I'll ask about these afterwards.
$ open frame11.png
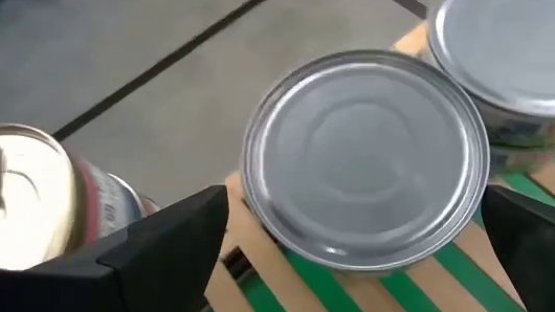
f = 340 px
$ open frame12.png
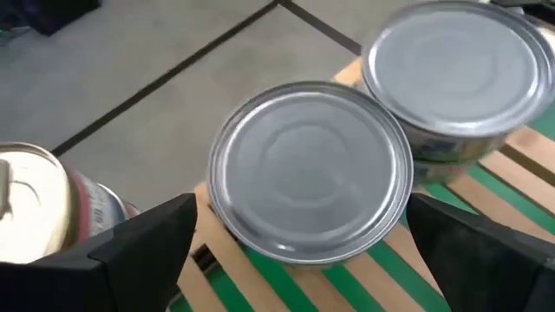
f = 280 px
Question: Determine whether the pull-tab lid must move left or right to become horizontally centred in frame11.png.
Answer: right

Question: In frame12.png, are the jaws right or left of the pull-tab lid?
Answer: right

